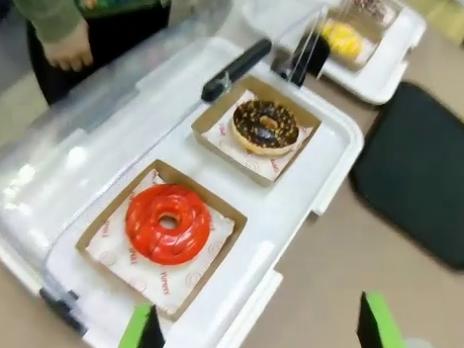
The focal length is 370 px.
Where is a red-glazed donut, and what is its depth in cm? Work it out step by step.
Position in the image: (163, 245)
Endpoints: (125, 224), (209, 224)
Apparent span = 209 - 125 = 84 px
True span: about 9.1 cm
Distance from the camera = focal length * true span / apparent span = 370 * 9.1 / 84 = 40.1 cm
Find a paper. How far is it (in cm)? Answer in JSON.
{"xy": [167, 285], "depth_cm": 38.4}
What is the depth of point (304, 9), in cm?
42.1
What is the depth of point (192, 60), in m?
0.553
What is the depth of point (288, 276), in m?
0.428
